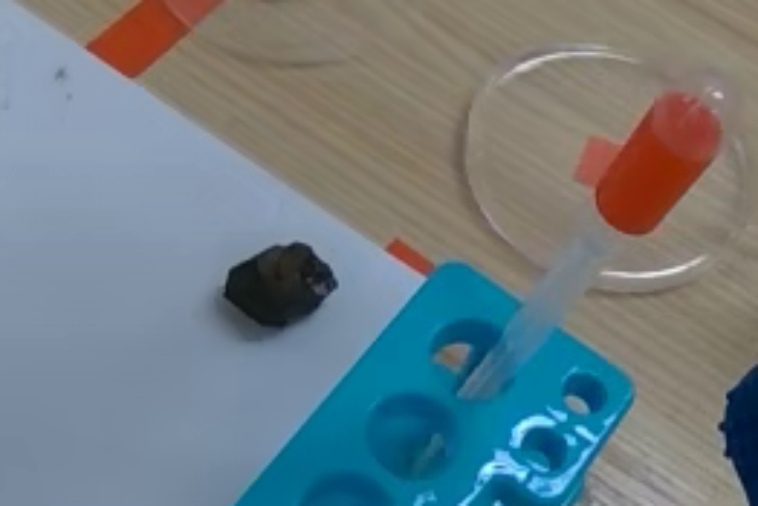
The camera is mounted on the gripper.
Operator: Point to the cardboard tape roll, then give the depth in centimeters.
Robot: No cardboard tape roll in this image
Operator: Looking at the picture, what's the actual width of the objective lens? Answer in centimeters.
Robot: Not visible
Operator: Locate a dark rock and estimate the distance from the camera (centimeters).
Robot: (282, 279), 30.1cm
